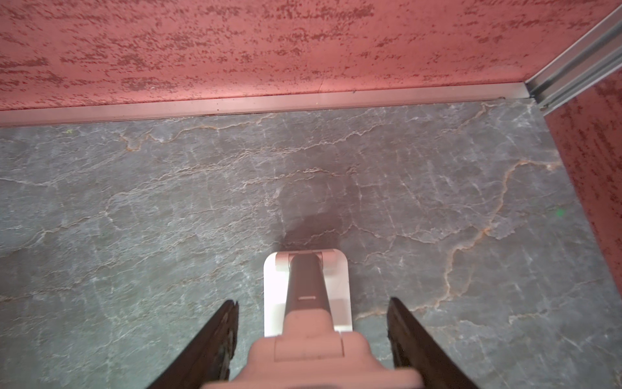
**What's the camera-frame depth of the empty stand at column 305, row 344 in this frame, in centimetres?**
7.4 cm

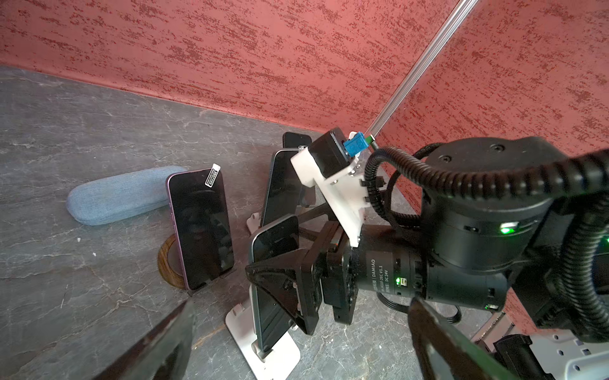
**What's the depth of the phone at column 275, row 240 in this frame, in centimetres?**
23.2 cm

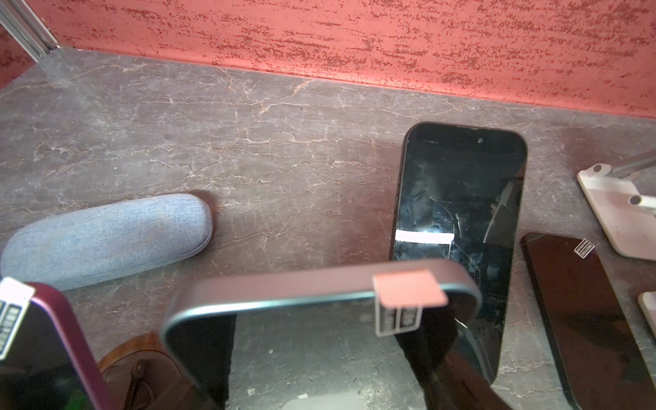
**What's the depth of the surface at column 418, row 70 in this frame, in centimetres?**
38.8 cm

